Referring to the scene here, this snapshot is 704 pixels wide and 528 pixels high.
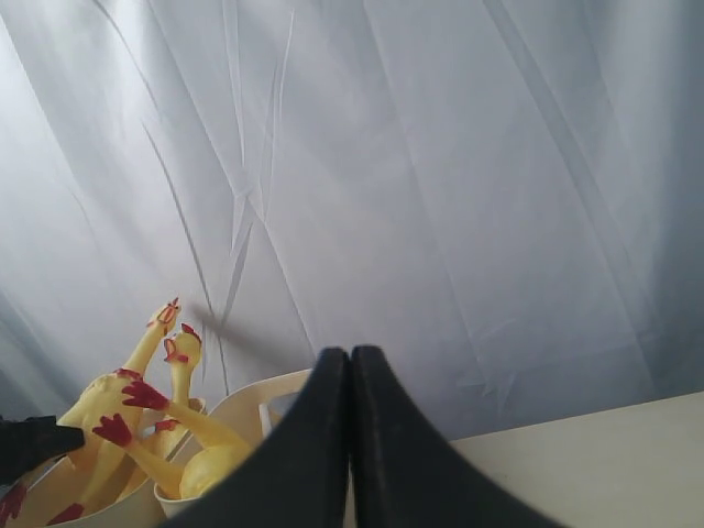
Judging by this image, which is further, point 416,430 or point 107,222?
point 107,222

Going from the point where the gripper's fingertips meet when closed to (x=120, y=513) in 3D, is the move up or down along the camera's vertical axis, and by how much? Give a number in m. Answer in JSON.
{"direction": "down", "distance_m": 0.230}

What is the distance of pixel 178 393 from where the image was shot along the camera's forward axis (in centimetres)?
73.4

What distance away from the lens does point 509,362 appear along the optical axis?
32.56 inches

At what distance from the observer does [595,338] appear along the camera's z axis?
0.796 metres

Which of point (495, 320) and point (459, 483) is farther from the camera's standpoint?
point (495, 320)

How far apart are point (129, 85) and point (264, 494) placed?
84.6 centimetres

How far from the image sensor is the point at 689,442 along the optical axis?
23.16 inches

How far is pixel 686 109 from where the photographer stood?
69.9 centimetres

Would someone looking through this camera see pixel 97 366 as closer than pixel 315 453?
No

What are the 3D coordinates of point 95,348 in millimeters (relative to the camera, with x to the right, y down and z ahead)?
(-439, 185, 942)

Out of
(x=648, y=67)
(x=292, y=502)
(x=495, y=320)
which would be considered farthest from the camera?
(x=495, y=320)

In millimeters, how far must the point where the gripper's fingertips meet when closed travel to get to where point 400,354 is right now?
750

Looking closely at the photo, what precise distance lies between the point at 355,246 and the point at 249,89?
0.904 feet

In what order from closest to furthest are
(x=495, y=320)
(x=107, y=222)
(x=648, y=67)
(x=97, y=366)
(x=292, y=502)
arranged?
(x=292, y=502), (x=648, y=67), (x=495, y=320), (x=107, y=222), (x=97, y=366)

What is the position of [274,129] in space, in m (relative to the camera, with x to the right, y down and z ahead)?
(-0.110, -0.162, 0.789)

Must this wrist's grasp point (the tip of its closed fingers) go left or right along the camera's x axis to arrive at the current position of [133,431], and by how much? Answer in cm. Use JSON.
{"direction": "left", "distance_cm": 22.0}

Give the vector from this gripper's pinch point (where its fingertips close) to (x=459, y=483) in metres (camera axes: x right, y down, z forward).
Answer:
(0.014, -0.002, -0.052)

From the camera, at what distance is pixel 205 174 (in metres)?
0.821

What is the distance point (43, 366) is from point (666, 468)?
1005mm

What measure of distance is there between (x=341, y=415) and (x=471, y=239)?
724 mm

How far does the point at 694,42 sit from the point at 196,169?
68.9 centimetres

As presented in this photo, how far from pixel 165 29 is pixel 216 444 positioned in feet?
1.864

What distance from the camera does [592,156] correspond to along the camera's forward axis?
29.02 inches

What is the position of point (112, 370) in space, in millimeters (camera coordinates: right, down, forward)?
(-412, 224, 947)

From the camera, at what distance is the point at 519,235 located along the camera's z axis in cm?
77.8

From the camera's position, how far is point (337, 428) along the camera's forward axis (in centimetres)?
8.4
